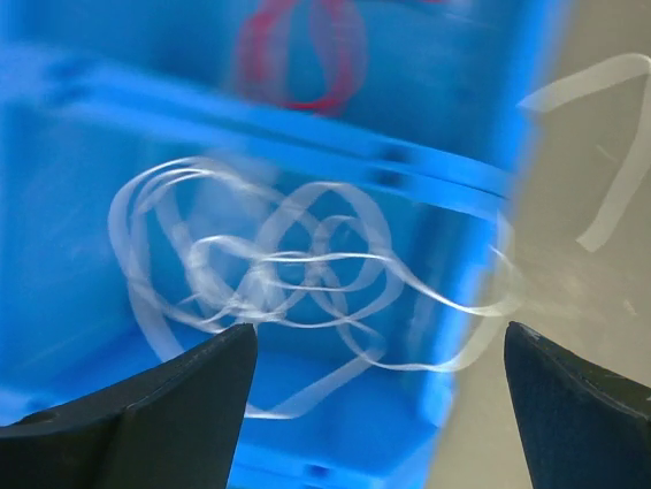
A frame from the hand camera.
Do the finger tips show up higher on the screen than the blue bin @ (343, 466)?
Yes.

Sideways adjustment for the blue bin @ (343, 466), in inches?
My estimate is 0.6 in left.

